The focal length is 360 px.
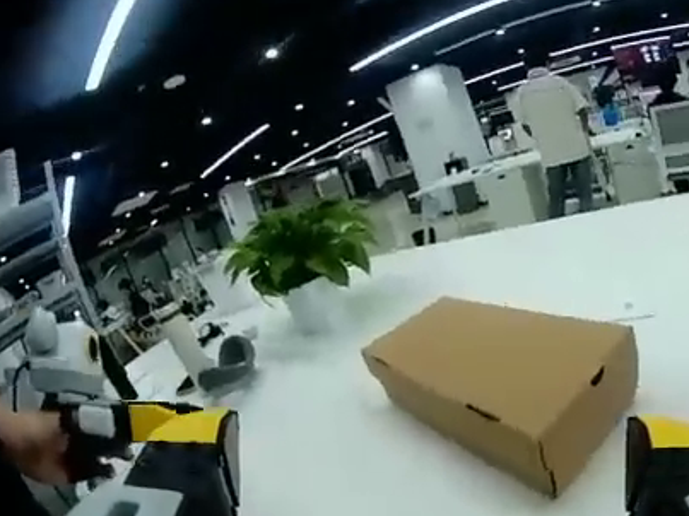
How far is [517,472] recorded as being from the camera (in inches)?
9.97

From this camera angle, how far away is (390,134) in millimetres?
6172

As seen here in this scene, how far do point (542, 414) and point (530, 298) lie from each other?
0.408 metres

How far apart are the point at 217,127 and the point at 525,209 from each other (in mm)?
4171

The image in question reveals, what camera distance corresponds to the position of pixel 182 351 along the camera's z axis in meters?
0.742

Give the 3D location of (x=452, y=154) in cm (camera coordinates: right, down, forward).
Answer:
(169.8, -168.8, 547.6)

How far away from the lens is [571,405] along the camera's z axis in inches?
8.42

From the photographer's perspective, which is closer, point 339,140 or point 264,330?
point 264,330

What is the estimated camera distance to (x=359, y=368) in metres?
0.616

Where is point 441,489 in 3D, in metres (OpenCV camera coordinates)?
(0.084, 0.230, 0.294)

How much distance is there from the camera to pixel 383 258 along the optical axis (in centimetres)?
133.0

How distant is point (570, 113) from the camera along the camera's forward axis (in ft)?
6.746

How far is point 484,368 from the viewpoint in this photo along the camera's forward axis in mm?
312

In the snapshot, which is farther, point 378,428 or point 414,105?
point 414,105

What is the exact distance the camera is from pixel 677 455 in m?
0.052

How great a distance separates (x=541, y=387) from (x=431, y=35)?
5.018 metres

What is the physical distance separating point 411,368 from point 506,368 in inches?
4.35

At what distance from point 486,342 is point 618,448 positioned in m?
0.181

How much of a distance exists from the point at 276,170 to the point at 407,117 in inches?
98.01

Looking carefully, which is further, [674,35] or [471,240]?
[674,35]

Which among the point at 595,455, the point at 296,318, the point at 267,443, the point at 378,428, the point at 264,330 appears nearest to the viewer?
the point at 595,455

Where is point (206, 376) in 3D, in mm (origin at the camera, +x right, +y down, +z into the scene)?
(-288, 233, 664)

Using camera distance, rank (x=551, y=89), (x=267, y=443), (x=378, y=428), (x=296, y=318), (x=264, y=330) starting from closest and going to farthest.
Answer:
(x=378, y=428) < (x=267, y=443) < (x=296, y=318) < (x=264, y=330) < (x=551, y=89)
